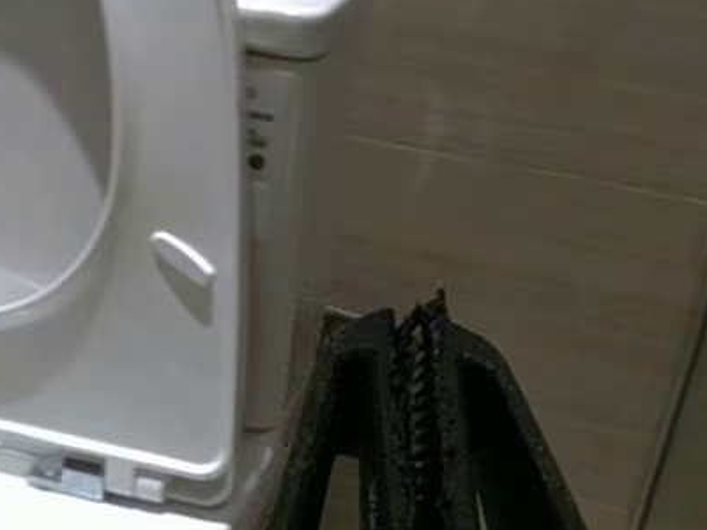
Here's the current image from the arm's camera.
In camera coordinates, the spot at pixel (601, 396) has a depth of 1017mm.
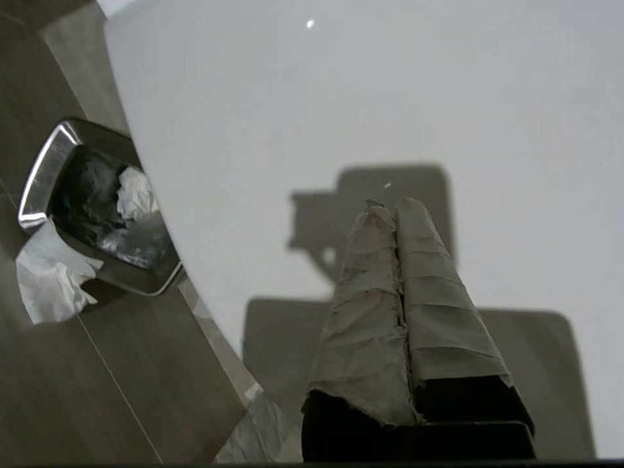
In camera coordinates, the spot at pixel (0, 86) has a depth of 729mm.
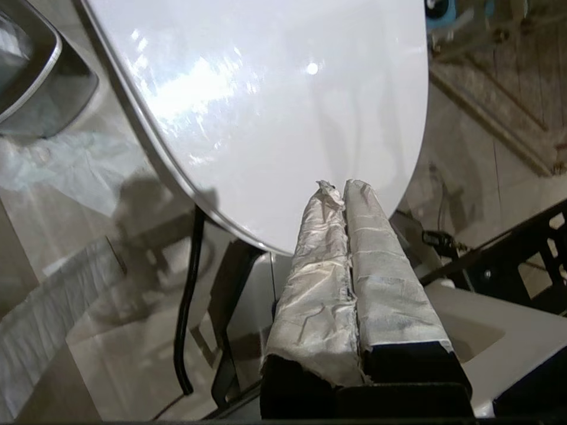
In camera coordinates, the spot at pixel (195, 393) has a depth of 981mm.
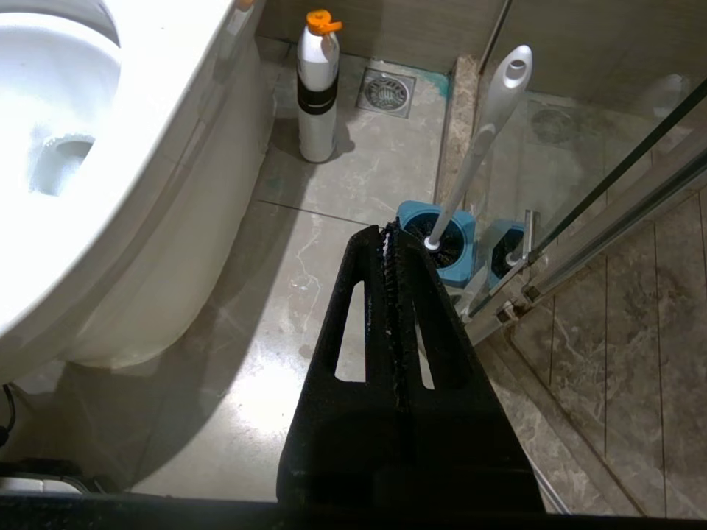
In camera coordinates, the spot at pixel (605, 385) has a depth of 708mm.
